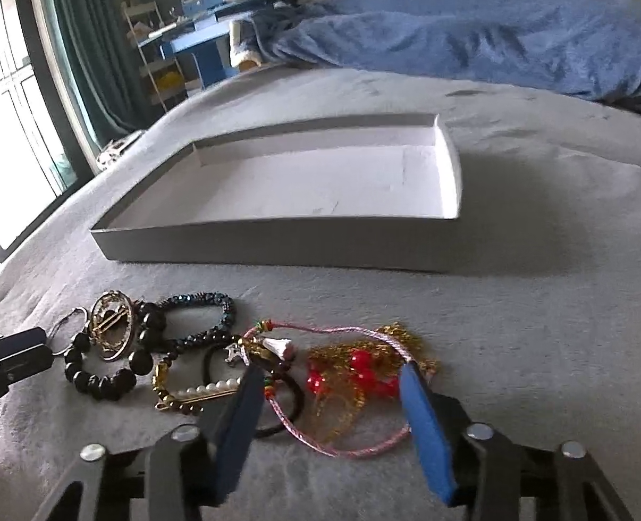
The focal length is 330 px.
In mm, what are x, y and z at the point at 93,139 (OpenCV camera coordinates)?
(-1363, -768, 1533)

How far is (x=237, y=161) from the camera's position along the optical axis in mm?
369

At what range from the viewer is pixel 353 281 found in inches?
7.35

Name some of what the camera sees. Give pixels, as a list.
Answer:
- black hair tie (286, 405)
- dark blue bead bracelet (207, 317)

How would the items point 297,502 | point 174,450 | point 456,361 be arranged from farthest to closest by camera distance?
point 456,361, point 297,502, point 174,450

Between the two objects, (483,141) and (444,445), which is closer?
(444,445)

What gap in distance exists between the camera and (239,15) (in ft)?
3.719

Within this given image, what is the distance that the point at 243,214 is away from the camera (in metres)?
0.269

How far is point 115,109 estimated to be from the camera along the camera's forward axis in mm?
1555

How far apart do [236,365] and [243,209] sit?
0.511ft

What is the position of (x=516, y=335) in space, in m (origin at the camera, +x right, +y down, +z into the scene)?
(0.097, 0.035, 0.138)

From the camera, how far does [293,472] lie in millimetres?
110

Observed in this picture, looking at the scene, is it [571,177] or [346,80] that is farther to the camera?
[346,80]

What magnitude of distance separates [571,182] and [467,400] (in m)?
0.251

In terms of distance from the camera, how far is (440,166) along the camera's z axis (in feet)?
0.865

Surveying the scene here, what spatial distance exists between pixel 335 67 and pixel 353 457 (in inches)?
38.91

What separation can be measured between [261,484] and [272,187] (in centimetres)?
24.5

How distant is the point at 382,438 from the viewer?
116 millimetres
